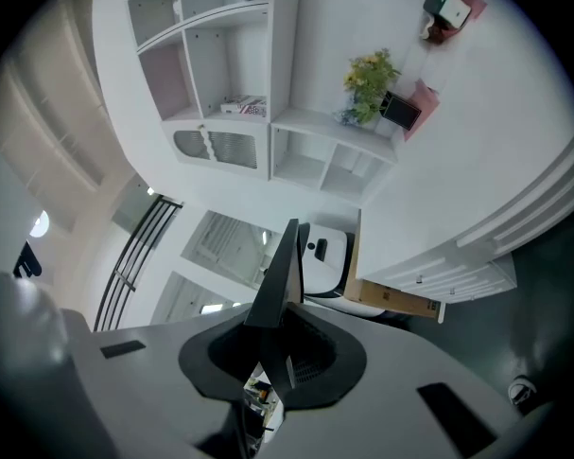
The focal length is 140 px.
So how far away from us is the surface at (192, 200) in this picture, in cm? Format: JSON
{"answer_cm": 188.5}
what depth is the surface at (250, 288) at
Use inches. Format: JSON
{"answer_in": 63.2}
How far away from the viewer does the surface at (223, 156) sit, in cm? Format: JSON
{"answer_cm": 67.1}
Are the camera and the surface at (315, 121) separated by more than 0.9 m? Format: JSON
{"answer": false}
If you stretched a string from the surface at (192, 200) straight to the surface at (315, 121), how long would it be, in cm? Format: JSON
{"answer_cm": 207.0}
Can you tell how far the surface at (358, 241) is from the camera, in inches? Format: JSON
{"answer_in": 30.4}
